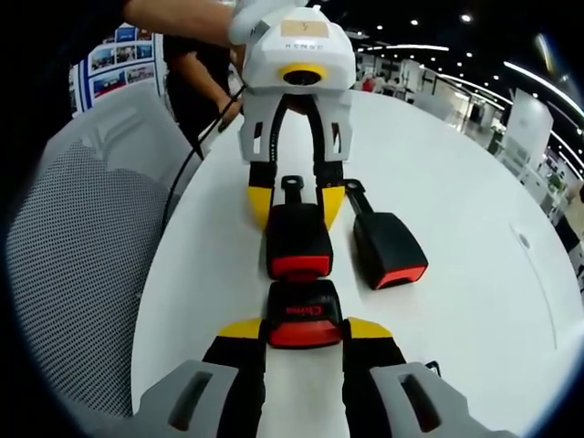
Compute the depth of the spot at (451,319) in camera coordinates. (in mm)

122 millimeters

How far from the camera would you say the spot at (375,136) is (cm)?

40.2 centimeters

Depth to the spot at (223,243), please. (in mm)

182 millimeters

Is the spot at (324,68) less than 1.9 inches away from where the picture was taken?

no

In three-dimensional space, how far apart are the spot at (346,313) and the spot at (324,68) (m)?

0.171 meters

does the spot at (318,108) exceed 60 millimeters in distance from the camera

yes

